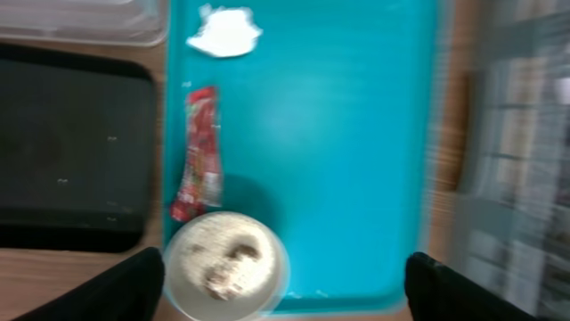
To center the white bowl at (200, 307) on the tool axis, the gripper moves 8.9 centimeters to the left and 19.8 centimeters down.
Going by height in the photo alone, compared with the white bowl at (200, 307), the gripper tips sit higher.
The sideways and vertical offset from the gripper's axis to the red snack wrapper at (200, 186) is 8.6 centimeters to the left and 7.9 centimeters down.
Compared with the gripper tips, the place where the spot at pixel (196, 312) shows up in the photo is lower.
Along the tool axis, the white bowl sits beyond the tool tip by 13.3 centimeters.
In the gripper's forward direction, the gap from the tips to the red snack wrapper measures 18.1 centimeters.
